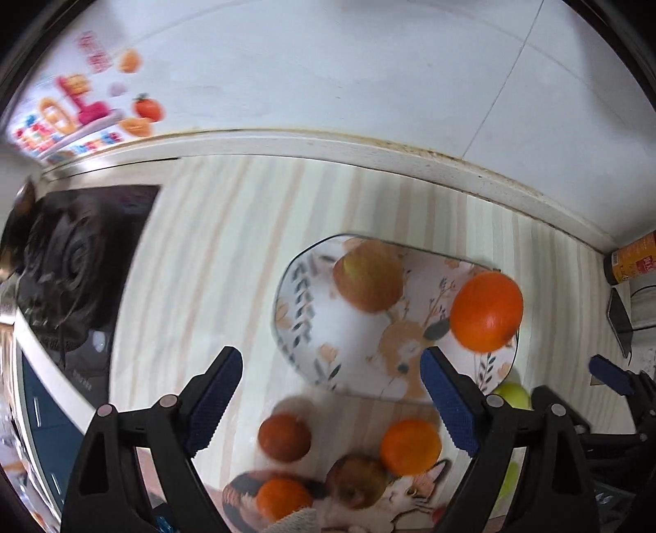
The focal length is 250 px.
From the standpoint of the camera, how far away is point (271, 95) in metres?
0.229

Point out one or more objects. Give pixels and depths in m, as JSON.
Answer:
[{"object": "plate", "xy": [295, 335], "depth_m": 0.253}]

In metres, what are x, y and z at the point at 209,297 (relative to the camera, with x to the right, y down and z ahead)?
(-0.148, 0.023, 0.283)

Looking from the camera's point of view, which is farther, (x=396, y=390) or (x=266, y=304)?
(x=266, y=304)

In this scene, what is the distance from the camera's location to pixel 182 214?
1.028 ft

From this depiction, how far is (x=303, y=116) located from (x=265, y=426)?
1.137ft

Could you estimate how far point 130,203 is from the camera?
0.325 metres

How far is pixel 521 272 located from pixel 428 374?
0.938 ft

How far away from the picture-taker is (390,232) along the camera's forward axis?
29.5 cm

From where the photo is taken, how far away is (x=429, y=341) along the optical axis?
25.5cm

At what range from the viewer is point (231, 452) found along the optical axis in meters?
0.238

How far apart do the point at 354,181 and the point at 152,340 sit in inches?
13.68

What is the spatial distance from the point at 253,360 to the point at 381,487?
19.8 cm

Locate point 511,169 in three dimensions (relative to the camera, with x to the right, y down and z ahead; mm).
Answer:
(238, -143, 243)

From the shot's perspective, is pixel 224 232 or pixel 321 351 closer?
pixel 321 351

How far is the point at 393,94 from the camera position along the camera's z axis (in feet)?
0.665

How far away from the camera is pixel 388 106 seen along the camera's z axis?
0.723 feet
